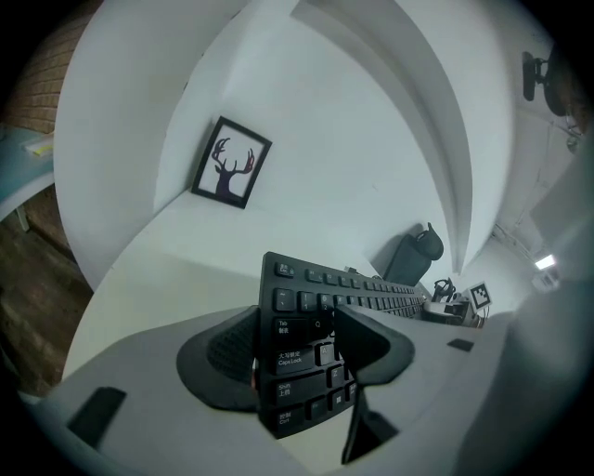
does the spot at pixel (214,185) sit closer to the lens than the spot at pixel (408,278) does yep
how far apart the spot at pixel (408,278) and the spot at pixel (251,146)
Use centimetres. ~114.1 cm
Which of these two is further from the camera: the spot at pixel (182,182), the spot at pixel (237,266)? the spot at pixel (182,182)
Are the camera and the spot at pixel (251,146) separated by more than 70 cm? nope
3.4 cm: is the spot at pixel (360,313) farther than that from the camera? yep
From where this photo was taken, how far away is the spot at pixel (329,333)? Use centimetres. ~10.3 cm
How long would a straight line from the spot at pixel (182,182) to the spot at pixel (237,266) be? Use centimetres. ~25.0 cm
